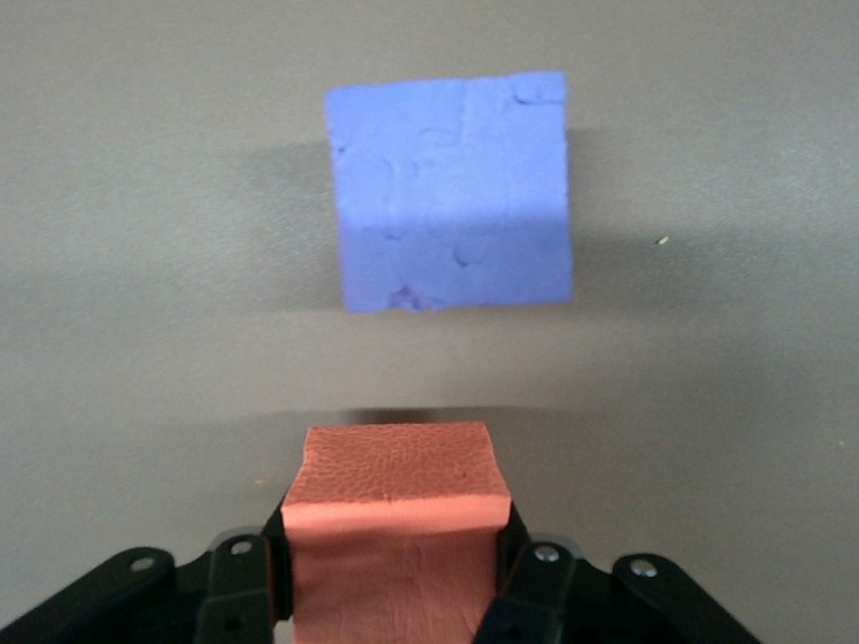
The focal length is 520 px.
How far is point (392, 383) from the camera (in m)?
0.198
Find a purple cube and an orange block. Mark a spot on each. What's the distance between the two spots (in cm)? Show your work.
Purple cube: at (452, 201), depth: about 13.1 cm
Orange block: at (397, 489), depth: about 12.8 cm
Gap in the image plane: about 7.3 cm
Depth gap = 13.1 - 12.8 = 0.3 cm
Distance = sqrt(gap in the image plane^2 + depth gap^2) = sqrt(7.3^2 + 0.3^2) = 7.3 cm
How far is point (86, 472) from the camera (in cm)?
20.4
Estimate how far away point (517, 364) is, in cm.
19.7
